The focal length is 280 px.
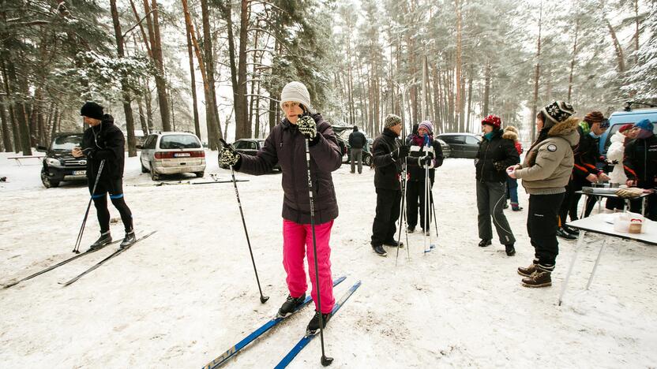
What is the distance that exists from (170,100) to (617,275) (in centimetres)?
3315

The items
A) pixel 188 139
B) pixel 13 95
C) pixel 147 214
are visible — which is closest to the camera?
pixel 147 214

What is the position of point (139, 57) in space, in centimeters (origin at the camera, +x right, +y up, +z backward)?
(-827, 558, -1210)

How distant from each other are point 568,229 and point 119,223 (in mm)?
8309

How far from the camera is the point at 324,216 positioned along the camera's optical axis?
7.87 feet

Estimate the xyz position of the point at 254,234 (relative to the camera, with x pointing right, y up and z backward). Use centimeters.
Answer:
(-131, -89, -489)

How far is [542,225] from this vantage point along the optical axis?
10.2 feet

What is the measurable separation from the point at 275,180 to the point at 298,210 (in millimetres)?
8609

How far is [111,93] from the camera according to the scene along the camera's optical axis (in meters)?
11.0

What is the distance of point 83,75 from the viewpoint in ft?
34.3

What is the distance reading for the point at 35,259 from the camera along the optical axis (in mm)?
3875

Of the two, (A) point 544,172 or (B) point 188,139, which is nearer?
(A) point 544,172

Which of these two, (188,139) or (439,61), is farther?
(439,61)

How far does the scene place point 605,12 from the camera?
17.5 metres

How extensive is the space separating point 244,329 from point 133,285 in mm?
1734

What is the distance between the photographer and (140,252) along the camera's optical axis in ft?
13.5

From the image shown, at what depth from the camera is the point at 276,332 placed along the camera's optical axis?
245cm

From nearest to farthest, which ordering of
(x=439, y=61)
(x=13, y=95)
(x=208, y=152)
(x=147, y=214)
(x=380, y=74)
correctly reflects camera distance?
1. (x=147, y=214)
2. (x=13, y=95)
3. (x=208, y=152)
4. (x=439, y=61)
5. (x=380, y=74)

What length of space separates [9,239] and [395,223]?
6.32 meters

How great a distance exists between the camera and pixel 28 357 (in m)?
2.16

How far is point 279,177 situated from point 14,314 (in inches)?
364

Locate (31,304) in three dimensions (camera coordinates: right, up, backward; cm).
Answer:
(-306, -124, -285)

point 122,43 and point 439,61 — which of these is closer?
point 122,43
